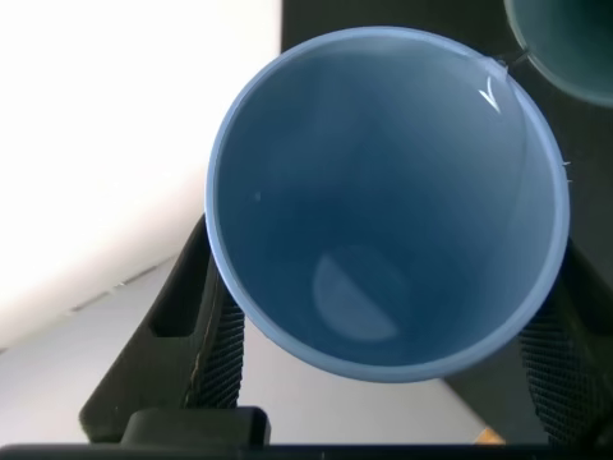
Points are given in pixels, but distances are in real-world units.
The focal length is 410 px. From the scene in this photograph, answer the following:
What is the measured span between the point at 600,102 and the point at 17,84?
38.0 centimetres

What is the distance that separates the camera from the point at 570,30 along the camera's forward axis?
141 millimetres

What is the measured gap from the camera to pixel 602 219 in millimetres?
226

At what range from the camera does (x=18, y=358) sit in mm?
528

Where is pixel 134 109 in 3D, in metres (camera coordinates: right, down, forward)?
(-0.158, -0.112, 0.392)

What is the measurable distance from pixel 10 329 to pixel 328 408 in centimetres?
39.6

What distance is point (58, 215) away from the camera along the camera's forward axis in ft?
1.441

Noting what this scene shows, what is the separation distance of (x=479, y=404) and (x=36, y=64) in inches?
19.84

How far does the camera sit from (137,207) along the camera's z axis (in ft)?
1.603

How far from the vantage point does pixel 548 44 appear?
131 mm

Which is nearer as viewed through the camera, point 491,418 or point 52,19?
point 52,19

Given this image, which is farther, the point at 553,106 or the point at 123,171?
the point at 123,171

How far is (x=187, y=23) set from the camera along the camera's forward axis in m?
0.354

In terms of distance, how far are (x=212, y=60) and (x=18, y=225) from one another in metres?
0.251

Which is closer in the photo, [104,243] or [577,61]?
[577,61]

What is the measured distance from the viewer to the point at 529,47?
12.6 cm

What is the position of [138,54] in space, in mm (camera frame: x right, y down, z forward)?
(-140, -147, 353)

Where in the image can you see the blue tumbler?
(387,206)
